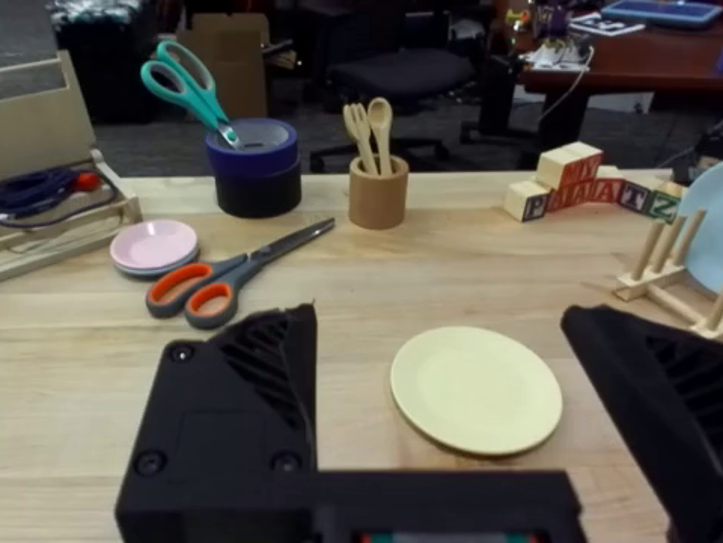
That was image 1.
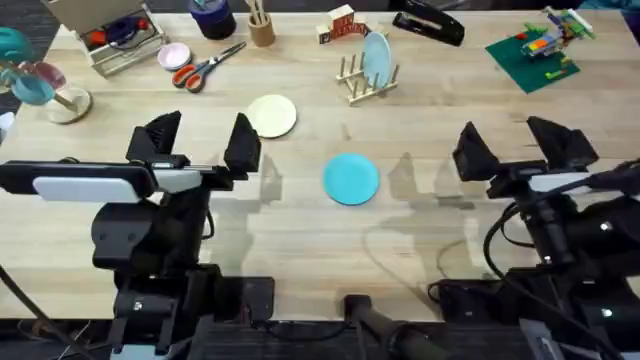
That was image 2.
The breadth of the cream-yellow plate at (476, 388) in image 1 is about 11 cm.
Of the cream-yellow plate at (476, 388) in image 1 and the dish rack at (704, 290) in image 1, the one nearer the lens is the cream-yellow plate.
